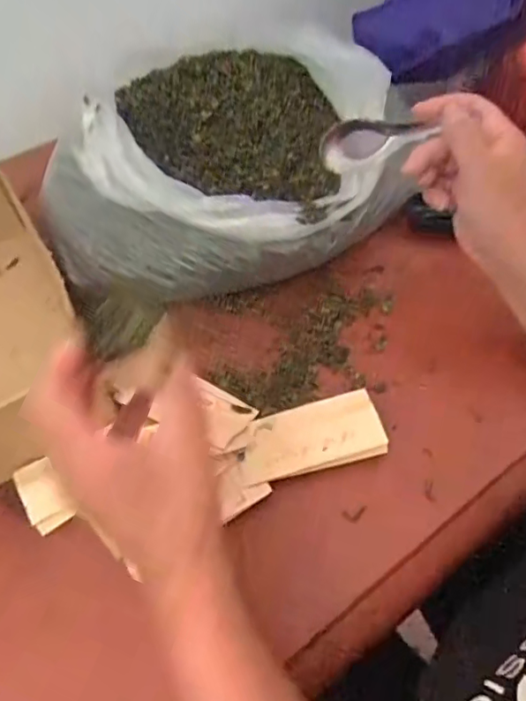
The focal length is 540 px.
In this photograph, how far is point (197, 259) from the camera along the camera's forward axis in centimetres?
47.2

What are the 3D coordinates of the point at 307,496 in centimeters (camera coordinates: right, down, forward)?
(3.2, 10.4, 38.6)

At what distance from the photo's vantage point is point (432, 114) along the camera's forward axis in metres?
0.393

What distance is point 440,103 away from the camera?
0.385 meters

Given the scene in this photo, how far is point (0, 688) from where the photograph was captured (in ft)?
1.117

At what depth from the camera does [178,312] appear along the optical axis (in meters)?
0.493

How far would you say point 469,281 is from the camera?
509mm

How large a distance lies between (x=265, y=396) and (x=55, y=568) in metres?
0.196

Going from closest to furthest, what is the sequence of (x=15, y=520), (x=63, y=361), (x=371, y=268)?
(x=63, y=361) < (x=15, y=520) < (x=371, y=268)

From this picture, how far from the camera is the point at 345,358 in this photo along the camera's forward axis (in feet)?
1.500

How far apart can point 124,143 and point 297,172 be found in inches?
6.89

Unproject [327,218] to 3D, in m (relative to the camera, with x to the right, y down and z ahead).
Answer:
(0.055, -0.113, 0.462)

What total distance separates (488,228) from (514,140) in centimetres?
6.0

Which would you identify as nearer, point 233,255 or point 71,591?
point 71,591

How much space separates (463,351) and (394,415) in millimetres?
98

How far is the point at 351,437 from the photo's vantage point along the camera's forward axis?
0.393m

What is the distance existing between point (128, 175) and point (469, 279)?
322 millimetres

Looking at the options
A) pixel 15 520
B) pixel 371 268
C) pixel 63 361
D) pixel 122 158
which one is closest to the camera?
pixel 63 361

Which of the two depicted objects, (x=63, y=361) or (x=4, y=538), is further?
(x=4, y=538)

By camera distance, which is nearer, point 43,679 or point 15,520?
point 43,679

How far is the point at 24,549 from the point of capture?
1.240 feet

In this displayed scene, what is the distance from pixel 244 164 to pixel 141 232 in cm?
16.3

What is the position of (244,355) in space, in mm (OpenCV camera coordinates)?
(-16, 4, 473)
